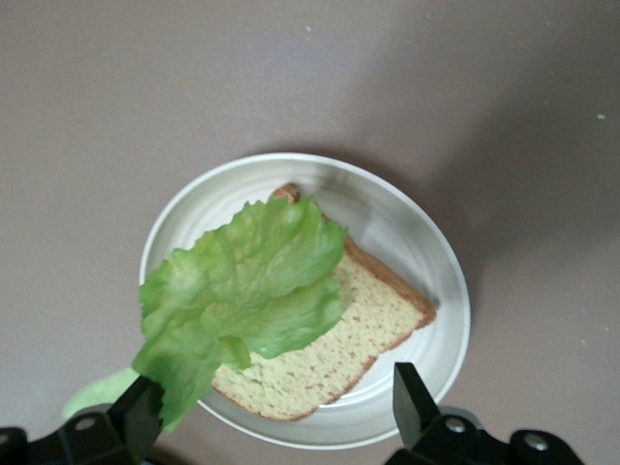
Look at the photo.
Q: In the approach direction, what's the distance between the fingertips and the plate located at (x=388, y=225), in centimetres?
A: 5.5
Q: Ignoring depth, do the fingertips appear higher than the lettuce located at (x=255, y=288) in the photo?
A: no
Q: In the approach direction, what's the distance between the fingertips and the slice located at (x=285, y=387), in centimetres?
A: 7.8
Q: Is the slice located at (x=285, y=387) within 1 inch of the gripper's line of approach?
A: no
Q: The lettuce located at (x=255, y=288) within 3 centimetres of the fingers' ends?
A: no
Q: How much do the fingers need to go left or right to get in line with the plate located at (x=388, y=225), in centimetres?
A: right 5.5
